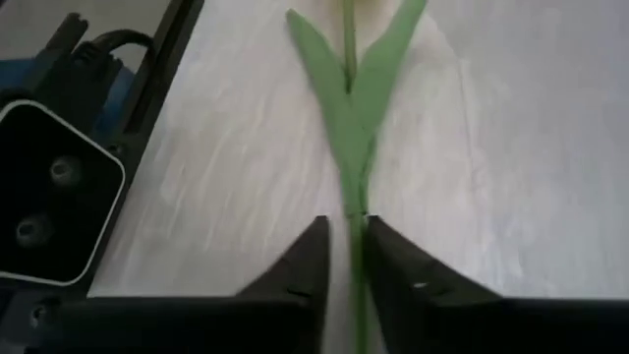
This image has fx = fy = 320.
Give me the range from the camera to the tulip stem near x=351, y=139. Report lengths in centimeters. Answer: 11
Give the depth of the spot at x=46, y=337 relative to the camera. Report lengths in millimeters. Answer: 36
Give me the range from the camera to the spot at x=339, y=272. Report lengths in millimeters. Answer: 94
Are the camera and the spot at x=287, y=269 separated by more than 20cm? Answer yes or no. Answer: No
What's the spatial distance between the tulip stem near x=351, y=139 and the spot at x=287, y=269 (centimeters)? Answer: 6
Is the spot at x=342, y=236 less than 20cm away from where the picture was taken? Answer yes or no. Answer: Yes
